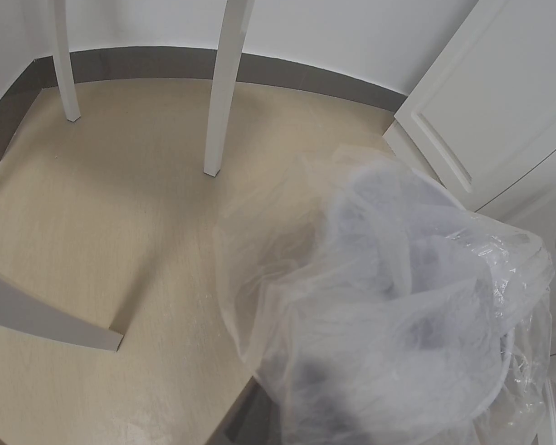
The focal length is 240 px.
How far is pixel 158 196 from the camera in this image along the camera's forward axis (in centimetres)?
38.6

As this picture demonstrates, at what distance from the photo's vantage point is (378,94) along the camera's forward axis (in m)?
0.829

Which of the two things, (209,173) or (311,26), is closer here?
(209,173)

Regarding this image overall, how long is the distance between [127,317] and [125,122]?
41.8 centimetres

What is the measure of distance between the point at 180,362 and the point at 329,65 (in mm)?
878

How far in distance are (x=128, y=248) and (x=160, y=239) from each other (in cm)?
5.3

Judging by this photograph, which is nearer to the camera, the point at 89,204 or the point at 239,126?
the point at 89,204

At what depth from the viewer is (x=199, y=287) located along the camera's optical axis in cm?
32.8

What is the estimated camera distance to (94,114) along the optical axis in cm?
43.9

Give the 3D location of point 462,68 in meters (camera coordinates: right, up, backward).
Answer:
(0.469, 0.405, -0.437)

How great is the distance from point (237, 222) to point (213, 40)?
53.0 centimetres

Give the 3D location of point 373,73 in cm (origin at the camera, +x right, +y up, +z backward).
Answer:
(34.7, 55.5, -74.2)

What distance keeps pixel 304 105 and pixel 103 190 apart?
0.604 metres

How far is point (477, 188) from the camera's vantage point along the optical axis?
1.512 feet

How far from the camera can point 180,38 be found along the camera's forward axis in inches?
19.80

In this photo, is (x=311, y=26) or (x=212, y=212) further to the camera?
(x=311, y=26)

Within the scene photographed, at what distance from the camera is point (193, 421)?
0.230 metres

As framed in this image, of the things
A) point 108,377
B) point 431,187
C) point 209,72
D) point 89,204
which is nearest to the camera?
point 431,187

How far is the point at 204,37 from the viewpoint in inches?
20.51

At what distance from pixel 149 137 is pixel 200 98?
201mm

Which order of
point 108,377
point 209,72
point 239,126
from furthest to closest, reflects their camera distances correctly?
point 209,72 → point 239,126 → point 108,377

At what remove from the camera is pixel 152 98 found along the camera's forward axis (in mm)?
520

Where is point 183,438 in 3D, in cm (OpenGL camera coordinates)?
(-12.2, -27.0, -21.3)
